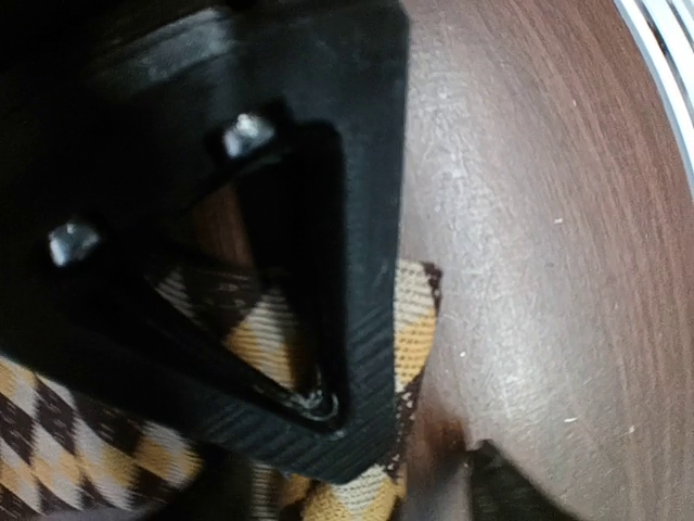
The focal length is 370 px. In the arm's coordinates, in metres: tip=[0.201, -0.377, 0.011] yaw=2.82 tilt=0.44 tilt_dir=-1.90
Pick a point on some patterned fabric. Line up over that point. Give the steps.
Patterned fabric: pixel (76, 453)
Going straight down, the gripper lands at: (360, 461)
Error right in the image ≈ -0.097 m
Error up in the image ≈ -0.009 m (as if seen from straight overhead; perspective puts the point's pixel above the landing spot)
Image right, in the arm's axes = (cos(yaw), sin(yaw)) = (cos(2.82), sin(2.82)) = (-0.949, 0.316)
Image up, in the arm's axes = (-sin(yaw), cos(yaw)) = (-0.316, -0.949)
Move = error right × image right + error up × image up = -0.097 × (-0.949, 0.316) + (-0.009) × (-0.316, -0.949) = (0.095, -0.022) m
New position = tip + move = (0.201, -0.377) + (0.095, -0.022) = (0.296, -0.399) m
Distance to move = √(0.095² + (-0.022)²) = 0.098 m
Lined up before the move (within 0.02 m)? 0.098 ≥ 0.02, so no
